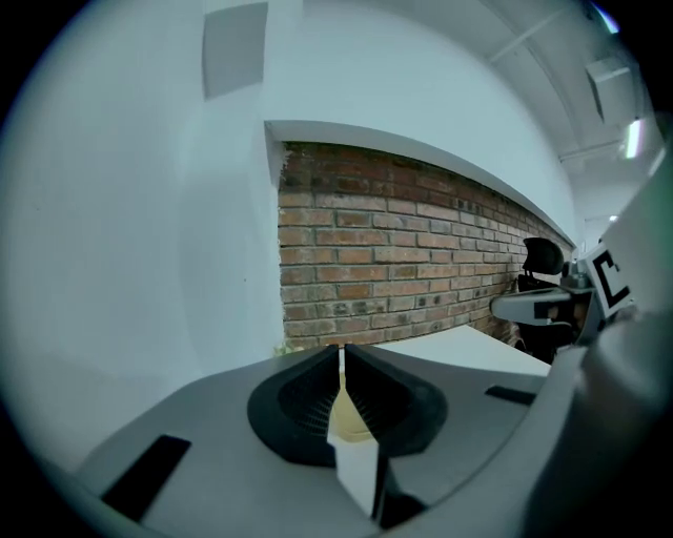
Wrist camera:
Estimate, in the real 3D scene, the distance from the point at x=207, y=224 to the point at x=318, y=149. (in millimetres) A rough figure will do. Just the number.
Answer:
411
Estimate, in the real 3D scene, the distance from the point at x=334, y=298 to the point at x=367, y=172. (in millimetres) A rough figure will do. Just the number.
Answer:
433
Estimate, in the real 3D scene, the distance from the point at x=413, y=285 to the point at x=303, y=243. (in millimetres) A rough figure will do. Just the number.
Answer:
414
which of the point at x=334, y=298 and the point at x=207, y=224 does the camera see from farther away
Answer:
point at x=334, y=298
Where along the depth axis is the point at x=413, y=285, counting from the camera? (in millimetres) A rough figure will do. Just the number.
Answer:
549
